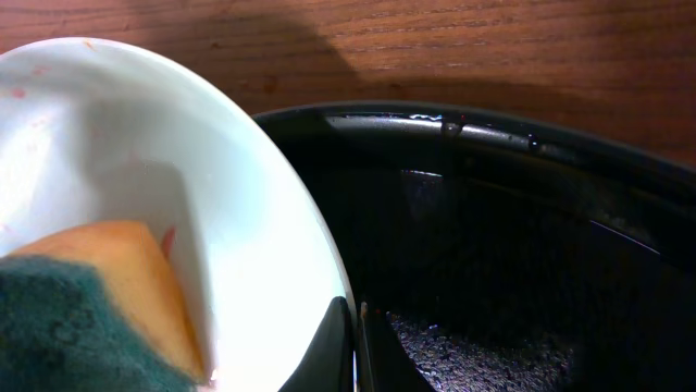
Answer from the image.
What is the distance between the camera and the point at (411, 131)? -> Its depth is about 9.6 centimetres.
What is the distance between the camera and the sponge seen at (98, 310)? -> Its depth is about 10.0 centimetres.
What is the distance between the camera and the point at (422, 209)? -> Its depth is about 10.8 centimetres.
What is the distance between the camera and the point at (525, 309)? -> Its depth is about 9.7 centimetres.
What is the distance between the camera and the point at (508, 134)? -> Its depth is about 8.6 centimetres.
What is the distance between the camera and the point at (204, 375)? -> Its depth is about 11.9 centimetres.
